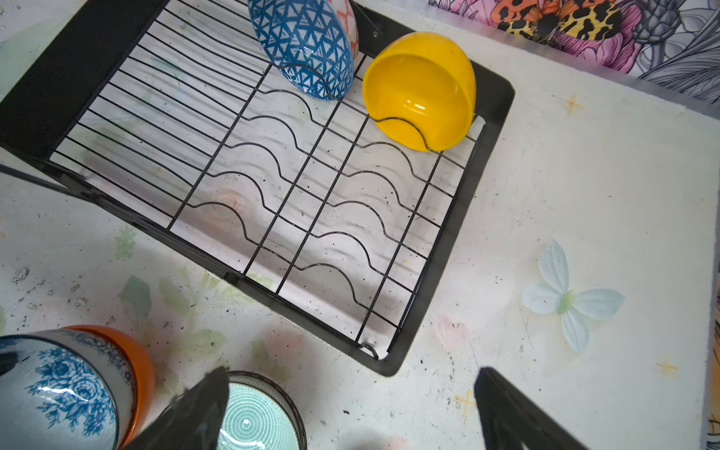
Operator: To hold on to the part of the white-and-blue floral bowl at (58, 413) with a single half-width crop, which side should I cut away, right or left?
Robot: Right.
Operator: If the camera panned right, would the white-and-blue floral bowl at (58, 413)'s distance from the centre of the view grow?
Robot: Yes.
